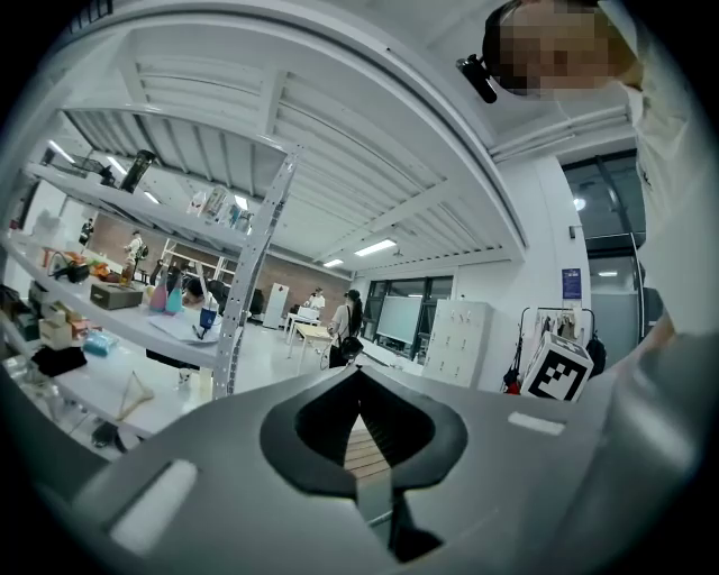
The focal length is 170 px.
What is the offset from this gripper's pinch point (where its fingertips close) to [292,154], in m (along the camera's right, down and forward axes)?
(-0.279, -0.578, 0.447)

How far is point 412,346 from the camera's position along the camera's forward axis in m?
3.963

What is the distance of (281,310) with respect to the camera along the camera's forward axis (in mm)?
5361

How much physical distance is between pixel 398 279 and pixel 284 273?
360.4cm

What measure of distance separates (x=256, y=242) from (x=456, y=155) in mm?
1554

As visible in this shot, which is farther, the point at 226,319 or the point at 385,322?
the point at 385,322

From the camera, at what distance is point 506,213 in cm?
167.3

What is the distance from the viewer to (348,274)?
5784 mm

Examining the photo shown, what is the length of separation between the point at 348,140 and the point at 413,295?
388.1 centimetres

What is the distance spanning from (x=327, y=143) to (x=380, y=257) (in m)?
3.281

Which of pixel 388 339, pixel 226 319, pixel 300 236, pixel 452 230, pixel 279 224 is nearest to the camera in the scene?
pixel 226 319

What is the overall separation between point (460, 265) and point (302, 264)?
455.3cm

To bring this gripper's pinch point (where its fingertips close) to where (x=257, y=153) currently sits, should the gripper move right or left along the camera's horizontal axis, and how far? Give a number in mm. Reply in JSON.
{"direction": "left", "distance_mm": 472}

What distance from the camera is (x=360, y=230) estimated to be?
11.006 feet

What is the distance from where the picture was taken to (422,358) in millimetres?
3638

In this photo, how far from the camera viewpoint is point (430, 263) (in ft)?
12.868

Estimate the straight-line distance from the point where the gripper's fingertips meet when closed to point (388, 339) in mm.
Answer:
5050

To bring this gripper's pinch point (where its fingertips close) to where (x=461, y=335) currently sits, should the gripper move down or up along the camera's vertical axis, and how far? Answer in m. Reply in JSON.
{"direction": "down", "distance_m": 0.777}

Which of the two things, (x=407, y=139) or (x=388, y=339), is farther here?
(x=388, y=339)

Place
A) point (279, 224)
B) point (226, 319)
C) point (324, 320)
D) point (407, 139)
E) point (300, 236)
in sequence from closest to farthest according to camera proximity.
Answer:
point (226, 319)
point (407, 139)
point (279, 224)
point (300, 236)
point (324, 320)

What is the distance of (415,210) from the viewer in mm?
2122

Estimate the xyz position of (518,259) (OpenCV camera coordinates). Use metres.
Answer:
(2.660, -0.419, 2.235)

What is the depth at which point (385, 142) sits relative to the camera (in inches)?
54.88

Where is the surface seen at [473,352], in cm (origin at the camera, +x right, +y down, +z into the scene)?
(175.3, 104.4, 224.8)

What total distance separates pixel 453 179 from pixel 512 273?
7.309 ft

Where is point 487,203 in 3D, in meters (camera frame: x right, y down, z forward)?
(1.339, -0.859, 1.452)

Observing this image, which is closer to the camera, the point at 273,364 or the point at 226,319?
the point at 226,319
